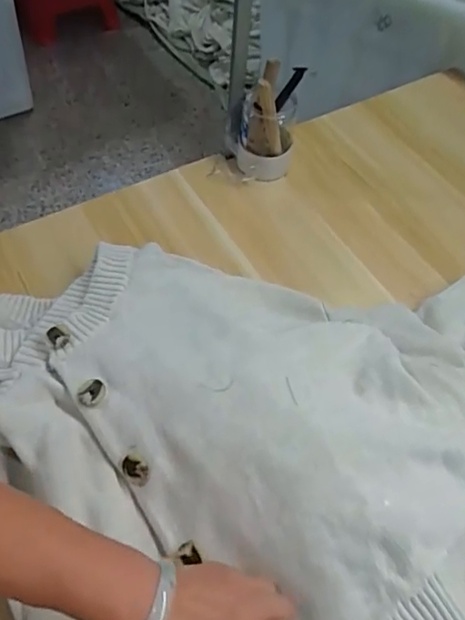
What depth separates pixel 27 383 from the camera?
0.549m

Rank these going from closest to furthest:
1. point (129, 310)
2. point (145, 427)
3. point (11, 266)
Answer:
point (145, 427) < point (129, 310) < point (11, 266)

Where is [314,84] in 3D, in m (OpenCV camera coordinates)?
(0.196, -0.542, 1.291)

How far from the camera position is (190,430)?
0.482 meters

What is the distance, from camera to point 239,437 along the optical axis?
1.544ft

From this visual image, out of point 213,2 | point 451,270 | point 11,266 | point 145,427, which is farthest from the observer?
point 213,2

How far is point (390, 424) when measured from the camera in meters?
0.502

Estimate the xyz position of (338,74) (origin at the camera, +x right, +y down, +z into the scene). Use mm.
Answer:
(248, -549, 1252)

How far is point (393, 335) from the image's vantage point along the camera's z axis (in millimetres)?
632

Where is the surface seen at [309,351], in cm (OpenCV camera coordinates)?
(7.8, 4.2, 55.5)

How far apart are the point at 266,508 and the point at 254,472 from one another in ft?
0.097

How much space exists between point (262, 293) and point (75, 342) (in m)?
0.217

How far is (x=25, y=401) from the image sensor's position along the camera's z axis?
0.533 m

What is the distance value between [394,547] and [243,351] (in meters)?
0.212

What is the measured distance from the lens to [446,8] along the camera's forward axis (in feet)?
3.313

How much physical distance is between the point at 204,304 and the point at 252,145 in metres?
0.318

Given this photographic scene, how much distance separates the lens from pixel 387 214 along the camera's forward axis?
0.818 m

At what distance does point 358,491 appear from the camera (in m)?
0.445

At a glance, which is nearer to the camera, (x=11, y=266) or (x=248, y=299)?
(x=248, y=299)

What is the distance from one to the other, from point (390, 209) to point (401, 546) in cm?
51.9

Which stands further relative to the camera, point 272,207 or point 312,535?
point 272,207

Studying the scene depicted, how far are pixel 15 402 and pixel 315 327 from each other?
310 mm

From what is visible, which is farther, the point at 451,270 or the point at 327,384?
the point at 451,270
